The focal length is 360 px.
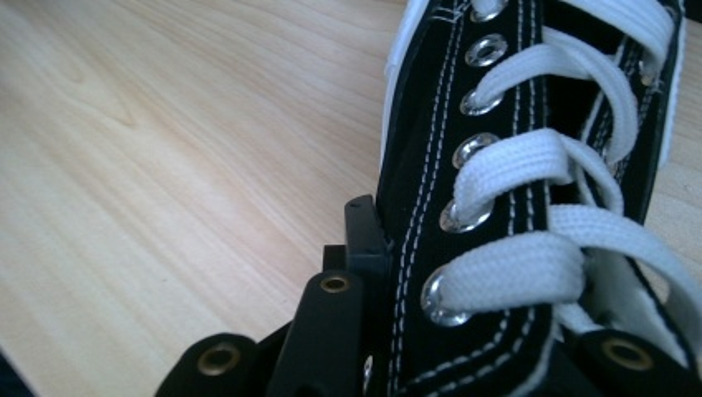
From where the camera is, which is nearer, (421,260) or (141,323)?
(421,260)

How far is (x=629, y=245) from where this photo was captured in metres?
0.068

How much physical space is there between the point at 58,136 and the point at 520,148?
0.234 m

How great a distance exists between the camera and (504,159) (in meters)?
0.070

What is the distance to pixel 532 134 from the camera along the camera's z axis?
2.79 inches

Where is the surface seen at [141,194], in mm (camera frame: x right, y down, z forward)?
(-105, -2, 180)

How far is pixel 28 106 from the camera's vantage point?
0.678 feet

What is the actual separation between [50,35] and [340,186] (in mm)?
207

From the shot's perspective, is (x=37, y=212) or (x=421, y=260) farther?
(x=37, y=212)

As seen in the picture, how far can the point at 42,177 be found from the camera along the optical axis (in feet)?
0.636

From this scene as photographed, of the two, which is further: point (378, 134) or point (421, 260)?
point (378, 134)

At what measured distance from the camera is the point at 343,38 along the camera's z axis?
17.8cm

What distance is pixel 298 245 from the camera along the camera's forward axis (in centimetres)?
15.9

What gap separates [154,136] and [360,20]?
12.1 centimetres

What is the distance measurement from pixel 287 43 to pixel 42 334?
187 mm

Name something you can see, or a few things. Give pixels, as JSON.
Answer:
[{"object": "sneaker", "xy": [514, 124]}]

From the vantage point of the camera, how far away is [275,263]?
15.9 centimetres

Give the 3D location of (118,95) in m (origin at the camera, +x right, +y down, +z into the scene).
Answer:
(-0.128, -0.057, 0.197)
